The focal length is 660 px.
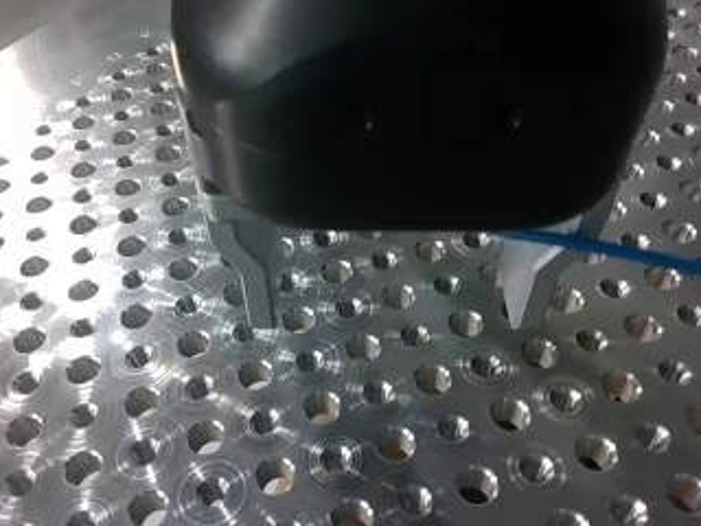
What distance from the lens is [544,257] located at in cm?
14.1

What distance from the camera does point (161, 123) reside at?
245 mm

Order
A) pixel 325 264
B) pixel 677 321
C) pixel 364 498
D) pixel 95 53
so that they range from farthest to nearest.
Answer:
pixel 95 53 → pixel 325 264 → pixel 677 321 → pixel 364 498

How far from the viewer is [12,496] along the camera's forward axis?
0.150m

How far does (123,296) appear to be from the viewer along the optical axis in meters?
0.190

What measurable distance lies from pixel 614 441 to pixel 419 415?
0.146 ft

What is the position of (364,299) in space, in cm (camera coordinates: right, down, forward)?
(0.4, 1.0, 18.4)

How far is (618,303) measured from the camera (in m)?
0.178

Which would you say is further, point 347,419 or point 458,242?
point 458,242

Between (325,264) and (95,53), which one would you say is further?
(95,53)

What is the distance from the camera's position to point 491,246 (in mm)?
195

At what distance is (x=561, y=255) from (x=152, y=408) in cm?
10.5

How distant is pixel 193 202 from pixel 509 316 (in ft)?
0.352

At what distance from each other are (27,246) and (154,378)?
7.0cm

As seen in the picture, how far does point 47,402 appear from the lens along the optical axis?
0.167 m

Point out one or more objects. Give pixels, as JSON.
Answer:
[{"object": "blue cable", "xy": [662, 257]}]

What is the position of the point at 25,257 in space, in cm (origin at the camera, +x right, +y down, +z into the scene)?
(-9.9, -0.2, 20.2)

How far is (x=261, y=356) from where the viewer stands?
0.173 m
